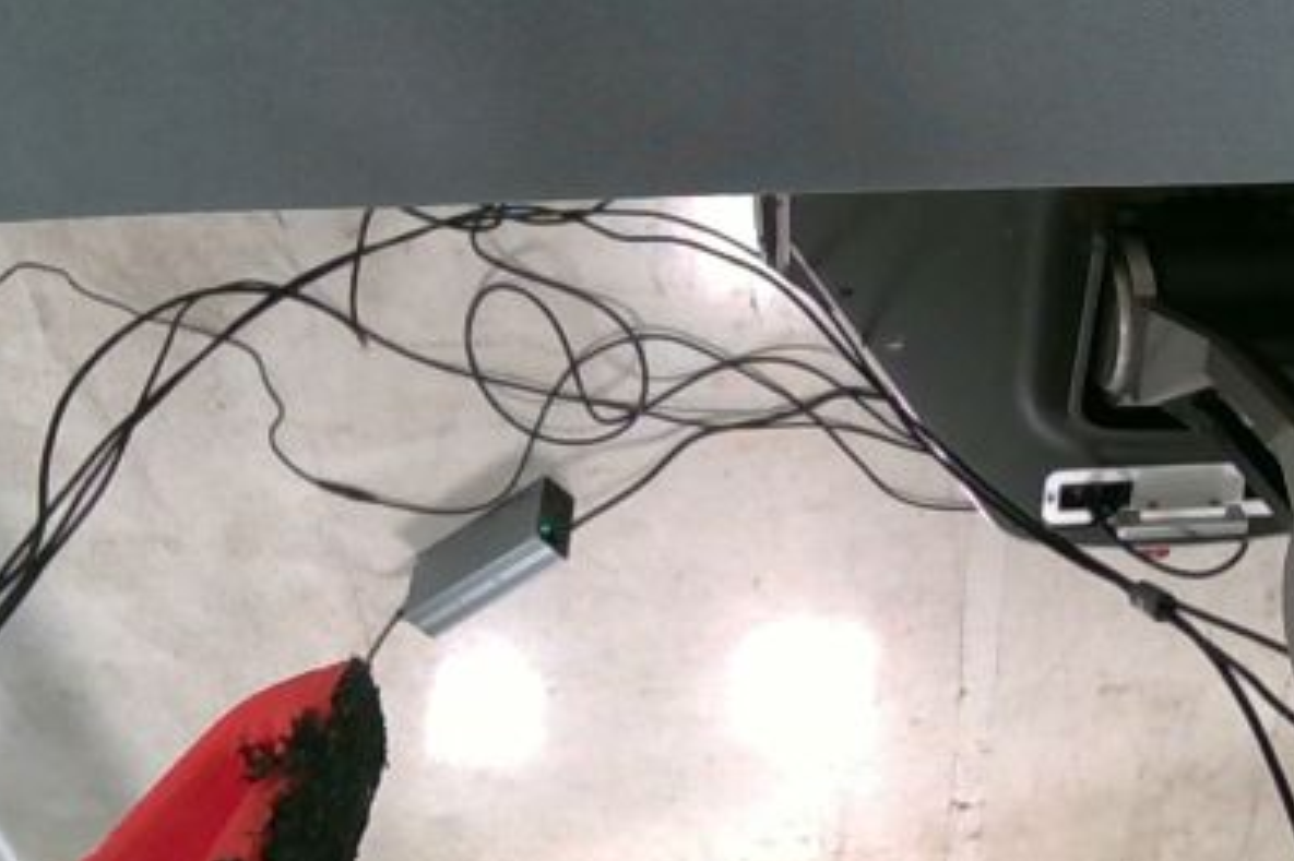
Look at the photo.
Measured end to end, the small grey box seen at (489, 574) is approximately 0.23 metres.
In camera coordinates, the small grey box seen at (489, 574) has a depth of 1.39 metres.
